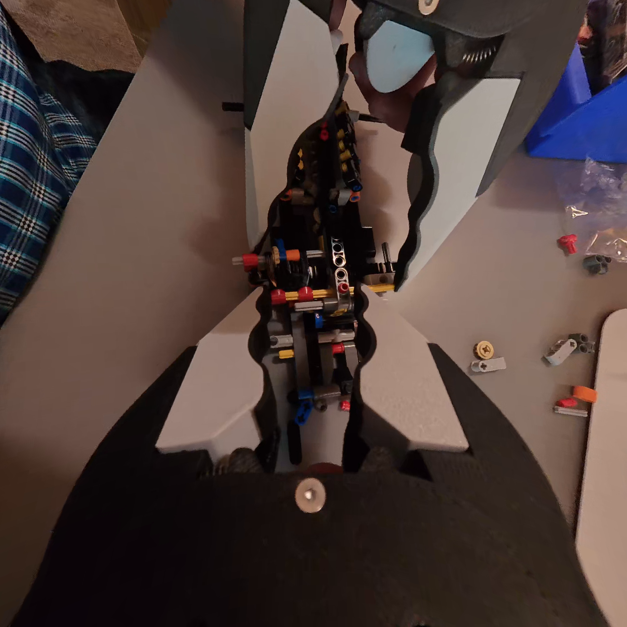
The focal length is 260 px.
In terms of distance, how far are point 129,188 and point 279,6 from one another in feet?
0.472

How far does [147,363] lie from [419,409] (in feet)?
0.507

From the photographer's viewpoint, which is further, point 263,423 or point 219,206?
point 219,206

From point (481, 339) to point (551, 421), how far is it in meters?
0.075

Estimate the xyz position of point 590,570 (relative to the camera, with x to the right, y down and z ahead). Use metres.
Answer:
(0.179, 0.166, 0.169)

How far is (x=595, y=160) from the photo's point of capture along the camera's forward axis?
0.761 ft

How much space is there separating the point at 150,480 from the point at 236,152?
0.668 ft

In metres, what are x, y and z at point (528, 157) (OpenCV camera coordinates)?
(0.186, -0.134, 0.227)

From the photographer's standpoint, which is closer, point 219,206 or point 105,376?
point 105,376

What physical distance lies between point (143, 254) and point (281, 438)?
0.477 ft

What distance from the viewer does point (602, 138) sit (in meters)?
0.203

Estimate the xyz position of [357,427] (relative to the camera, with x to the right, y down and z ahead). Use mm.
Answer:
(13, 33, 76)

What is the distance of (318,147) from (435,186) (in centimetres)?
8.2

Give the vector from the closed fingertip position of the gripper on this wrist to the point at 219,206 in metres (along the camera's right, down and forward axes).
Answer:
(-0.065, -0.059, 0.029)

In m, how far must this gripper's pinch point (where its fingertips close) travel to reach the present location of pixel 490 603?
0.130

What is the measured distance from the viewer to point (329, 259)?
6.10 inches

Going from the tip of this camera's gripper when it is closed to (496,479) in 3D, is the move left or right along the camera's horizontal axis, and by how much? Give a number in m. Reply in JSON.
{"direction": "right", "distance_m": 0.038}

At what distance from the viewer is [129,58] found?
3.363ft

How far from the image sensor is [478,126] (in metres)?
0.101

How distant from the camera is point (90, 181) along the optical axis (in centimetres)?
17.1

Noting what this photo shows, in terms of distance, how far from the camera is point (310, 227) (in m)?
0.174

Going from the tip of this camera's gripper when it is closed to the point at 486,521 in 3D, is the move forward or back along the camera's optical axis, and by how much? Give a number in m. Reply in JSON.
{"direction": "back", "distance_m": 0.106}

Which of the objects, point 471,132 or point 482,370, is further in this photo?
point 482,370

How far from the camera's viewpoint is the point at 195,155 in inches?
7.27

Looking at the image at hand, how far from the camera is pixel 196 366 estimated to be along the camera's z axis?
82mm

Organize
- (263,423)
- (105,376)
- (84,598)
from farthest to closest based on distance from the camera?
(105,376) → (263,423) → (84,598)

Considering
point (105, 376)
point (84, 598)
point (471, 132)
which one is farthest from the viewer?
point (105, 376)
